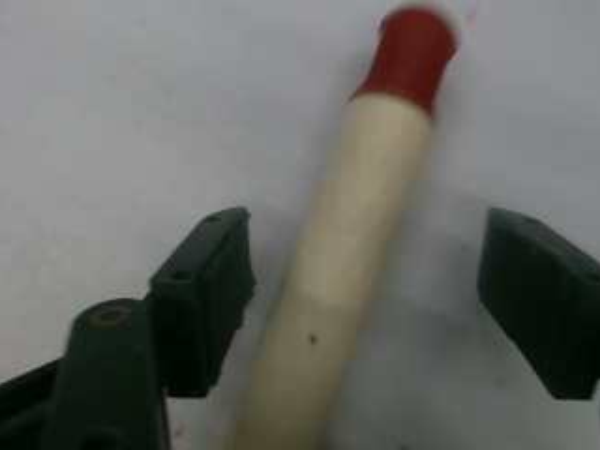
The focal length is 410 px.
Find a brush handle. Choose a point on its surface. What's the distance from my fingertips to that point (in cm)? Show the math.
Where the fingertips would meet: at (365, 248), depth ≈ 11.2 cm
Brush handle: at (349, 244), depth ≈ 9.8 cm
Ahead = object depth - fingertip depth = 9.8 - 11.2 = -1.4 cm
Right of the fingertips ≈ -0.5 cm
Down from the fingertips ≈ -0.2 cm
Distance = sqrt(ahead^2 + right^2 + down^2) = sqrt((-1.4)^2 + (-0.5)^2 + (-0.2)^2) = 1.5 cm
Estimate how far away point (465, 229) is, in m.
0.12
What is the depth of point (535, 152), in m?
0.12
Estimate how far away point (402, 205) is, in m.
0.10
